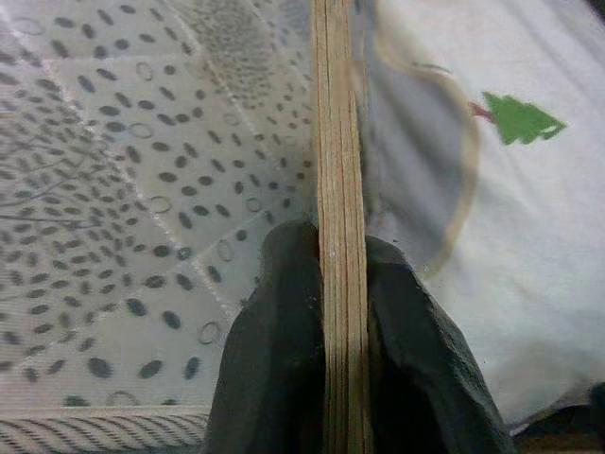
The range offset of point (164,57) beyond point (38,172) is 7 cm.
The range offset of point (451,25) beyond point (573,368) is 6 cm.
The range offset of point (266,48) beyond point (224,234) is 10 cm.
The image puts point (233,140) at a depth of 23 cm.
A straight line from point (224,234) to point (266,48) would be 17 cm long.
